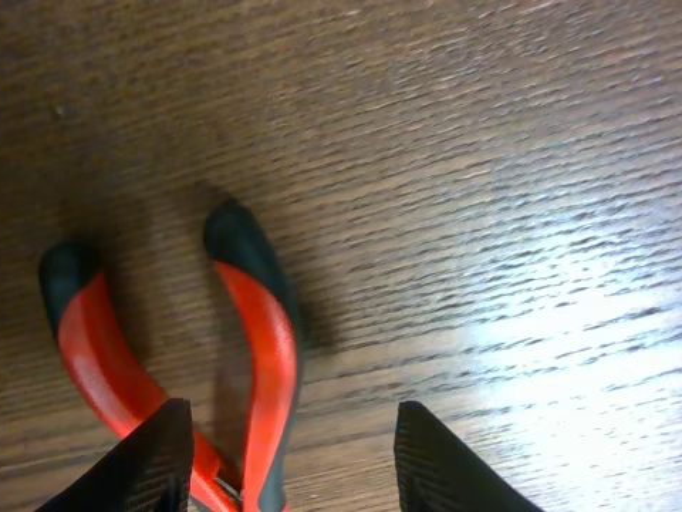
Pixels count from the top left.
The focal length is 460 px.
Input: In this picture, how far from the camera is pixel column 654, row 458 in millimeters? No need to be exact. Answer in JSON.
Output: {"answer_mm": 137}
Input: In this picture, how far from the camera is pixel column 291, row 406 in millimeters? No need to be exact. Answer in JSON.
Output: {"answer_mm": 104}
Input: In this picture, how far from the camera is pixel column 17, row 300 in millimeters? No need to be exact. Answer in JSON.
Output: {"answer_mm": 98}
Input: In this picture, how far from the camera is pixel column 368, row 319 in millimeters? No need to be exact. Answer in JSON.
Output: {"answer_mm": 110}
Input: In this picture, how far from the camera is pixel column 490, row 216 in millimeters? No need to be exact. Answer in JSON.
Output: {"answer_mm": 104}
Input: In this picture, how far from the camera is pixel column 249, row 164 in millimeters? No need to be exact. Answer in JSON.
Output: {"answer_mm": 94}
